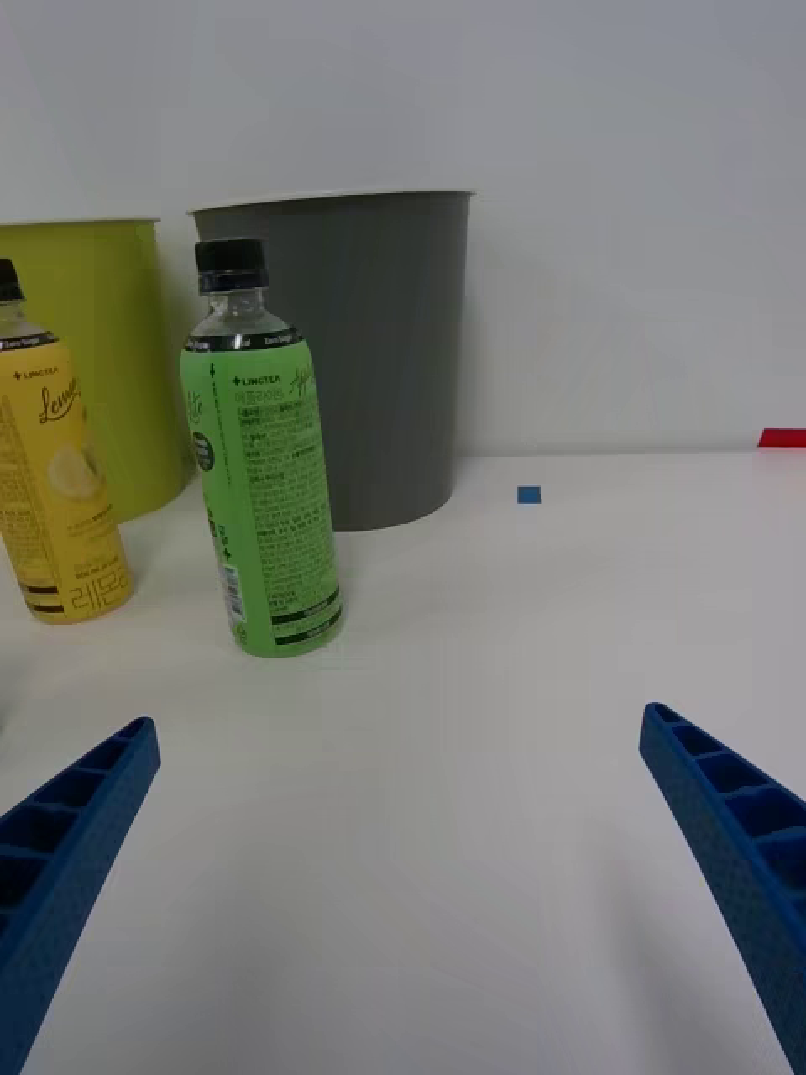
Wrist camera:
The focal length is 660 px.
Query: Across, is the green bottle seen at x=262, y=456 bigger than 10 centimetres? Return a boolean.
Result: false
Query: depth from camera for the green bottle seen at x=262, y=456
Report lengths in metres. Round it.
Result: 0.31 metres
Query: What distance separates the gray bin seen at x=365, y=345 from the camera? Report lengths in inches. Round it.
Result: 17 inches
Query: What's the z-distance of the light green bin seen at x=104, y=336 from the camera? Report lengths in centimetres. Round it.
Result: 49 centimetres
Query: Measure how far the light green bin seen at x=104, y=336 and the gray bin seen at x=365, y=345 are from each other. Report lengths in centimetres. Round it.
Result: 20 centimetres
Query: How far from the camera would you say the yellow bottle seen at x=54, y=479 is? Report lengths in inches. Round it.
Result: 14 inches
